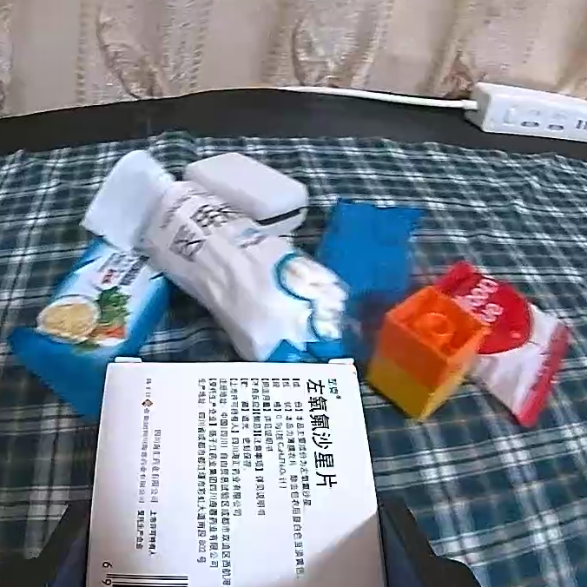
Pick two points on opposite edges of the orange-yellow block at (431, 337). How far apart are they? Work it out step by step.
Real size ≈ 4.9 cm
Endpoints: (386, 397), (457, 305)
Size in the image = √((457 - 386)² + (397 - 305)²) = 116 px
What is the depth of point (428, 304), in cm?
21.2
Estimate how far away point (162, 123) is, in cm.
40.6
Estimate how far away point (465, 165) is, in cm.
39.2
